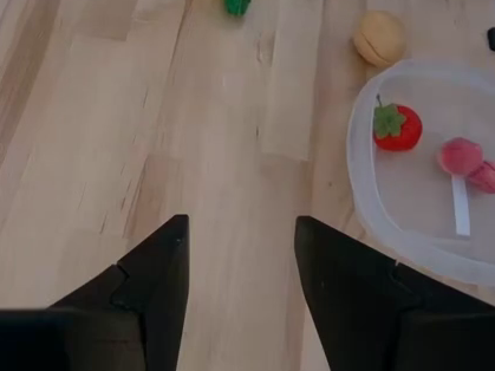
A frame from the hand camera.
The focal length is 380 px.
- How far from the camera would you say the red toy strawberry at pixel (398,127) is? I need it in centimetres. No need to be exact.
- The red toy strawberry at pixel (398,127) sits about 31 cm away.
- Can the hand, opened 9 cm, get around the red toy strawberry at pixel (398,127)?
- yep
